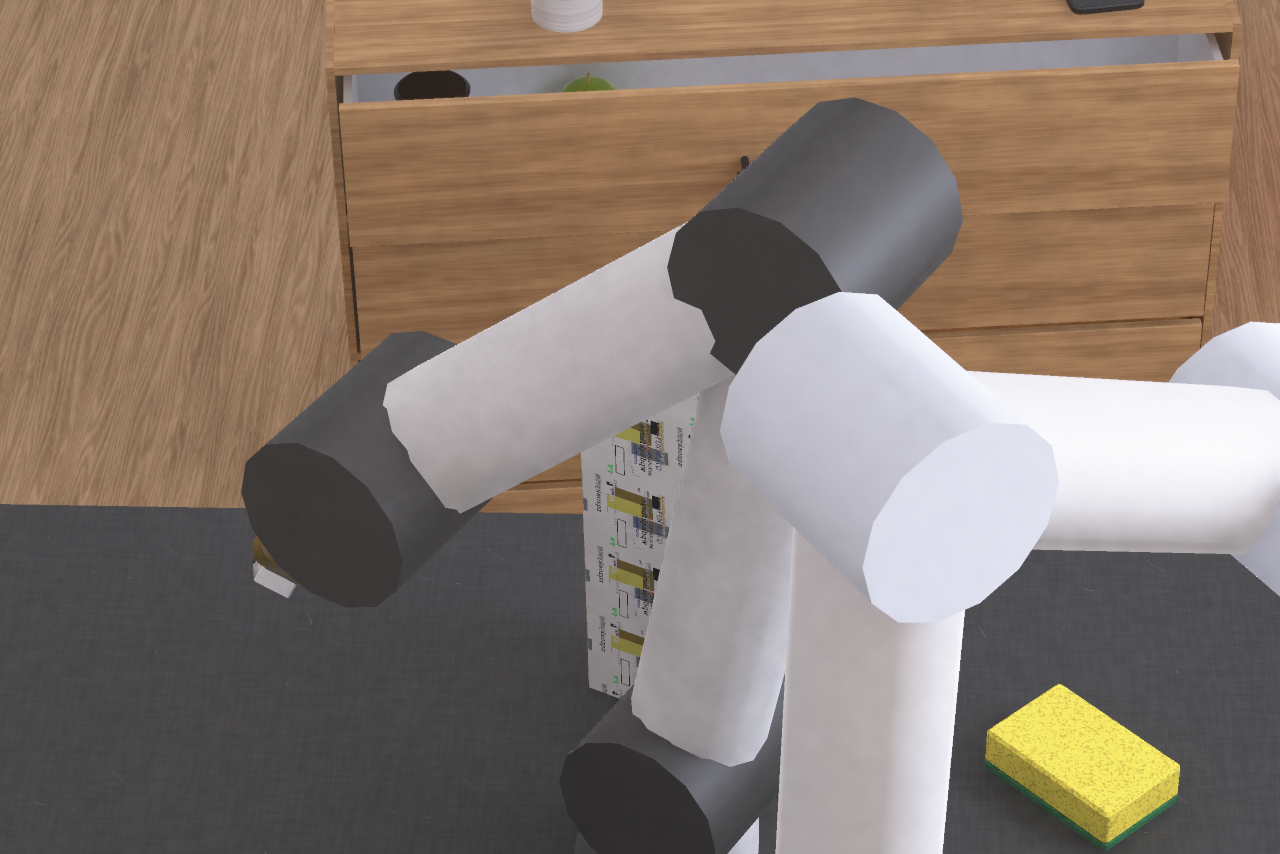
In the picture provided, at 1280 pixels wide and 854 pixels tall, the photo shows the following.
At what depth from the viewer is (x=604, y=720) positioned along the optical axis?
2.10 meters

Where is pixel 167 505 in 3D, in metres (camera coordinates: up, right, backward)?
(-0.086, -0.519, -3.935)

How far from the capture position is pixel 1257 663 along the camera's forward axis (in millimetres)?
2340

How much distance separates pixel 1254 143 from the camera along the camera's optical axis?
14.626 feet

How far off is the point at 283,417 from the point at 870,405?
8.211ft

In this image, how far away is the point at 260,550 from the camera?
2.10 metres

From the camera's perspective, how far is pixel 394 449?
1907mm

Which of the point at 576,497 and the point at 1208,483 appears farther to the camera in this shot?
the point at 576,497

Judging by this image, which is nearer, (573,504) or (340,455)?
(340,455)

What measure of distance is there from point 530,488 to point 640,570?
144.8cm

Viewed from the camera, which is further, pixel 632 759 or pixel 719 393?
pixel 632 759

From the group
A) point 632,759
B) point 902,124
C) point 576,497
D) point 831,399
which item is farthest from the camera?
point 576,497

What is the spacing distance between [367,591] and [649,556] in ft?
1.10

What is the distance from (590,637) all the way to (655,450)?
0.591ft

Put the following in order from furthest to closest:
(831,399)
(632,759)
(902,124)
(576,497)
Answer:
(576,497) > (632,759) > (902,124) > (831,399)

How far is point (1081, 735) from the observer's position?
2.24 meters

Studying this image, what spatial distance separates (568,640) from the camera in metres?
2.37

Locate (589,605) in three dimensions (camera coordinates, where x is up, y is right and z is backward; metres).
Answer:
(-0.114, -0.032, -2.286)

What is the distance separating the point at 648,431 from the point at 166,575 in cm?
42.7

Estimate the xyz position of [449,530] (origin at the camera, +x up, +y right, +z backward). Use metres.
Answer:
(-0.056, -0.103, -1.945)

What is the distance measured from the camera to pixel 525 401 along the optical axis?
187.5 cm

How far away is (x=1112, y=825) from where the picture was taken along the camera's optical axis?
86.43 inches
